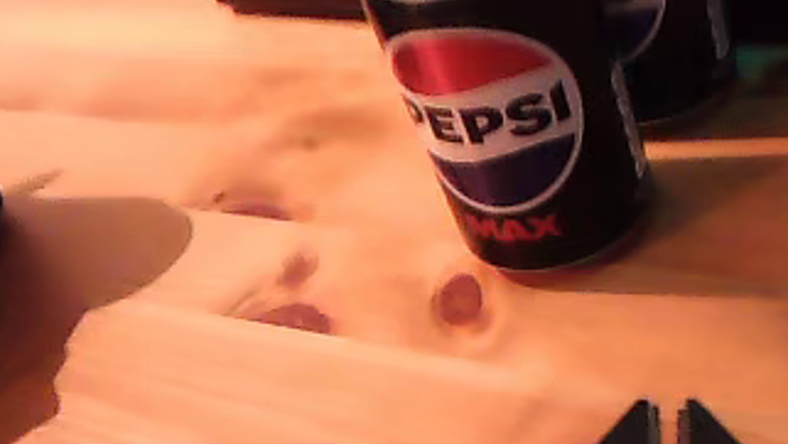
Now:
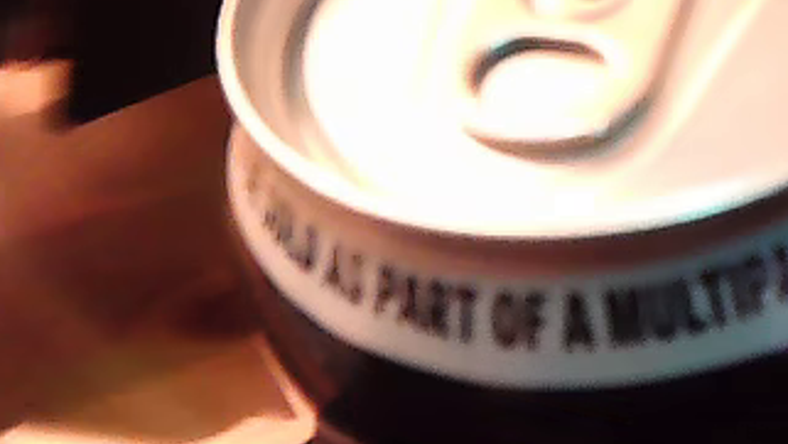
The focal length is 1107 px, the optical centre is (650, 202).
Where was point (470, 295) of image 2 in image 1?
moved
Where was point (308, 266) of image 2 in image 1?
moved
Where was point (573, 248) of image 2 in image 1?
moved
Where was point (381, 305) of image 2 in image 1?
moved
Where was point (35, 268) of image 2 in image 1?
out of view
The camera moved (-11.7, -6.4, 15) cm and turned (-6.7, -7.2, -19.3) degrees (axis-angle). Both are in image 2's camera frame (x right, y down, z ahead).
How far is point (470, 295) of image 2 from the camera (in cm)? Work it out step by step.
In image 1: it moved, so can't triangulate
Depth by eye ≈ 6.6 cm
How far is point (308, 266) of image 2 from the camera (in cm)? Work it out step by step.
In image 1: it moved, so can't triangulate
Depth by eye ≈ 7.1 cm
